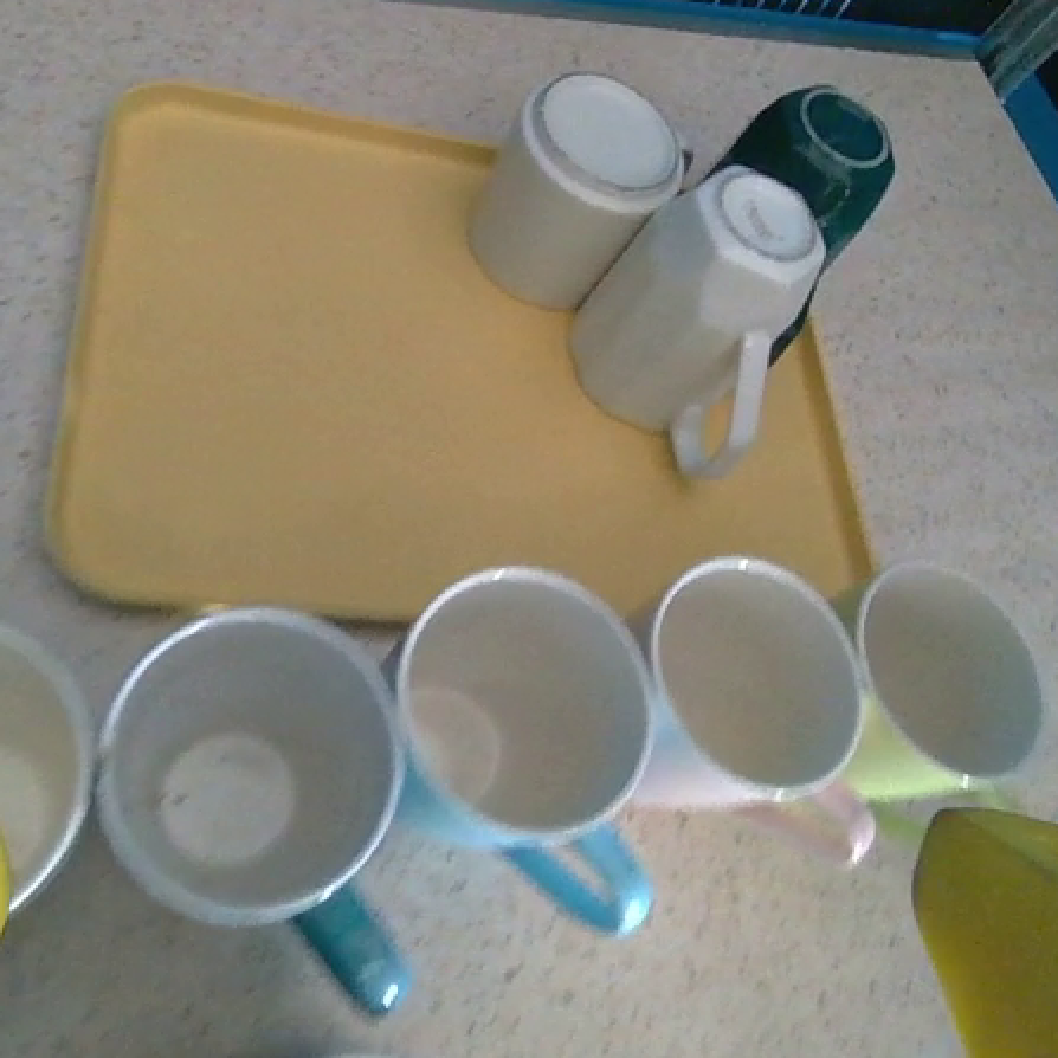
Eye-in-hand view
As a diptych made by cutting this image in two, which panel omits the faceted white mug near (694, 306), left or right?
Left.

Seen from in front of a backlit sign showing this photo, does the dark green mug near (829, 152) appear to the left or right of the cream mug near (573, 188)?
Right.

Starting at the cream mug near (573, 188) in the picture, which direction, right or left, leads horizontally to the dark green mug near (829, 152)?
Right.

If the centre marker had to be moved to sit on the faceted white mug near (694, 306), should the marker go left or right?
Right.

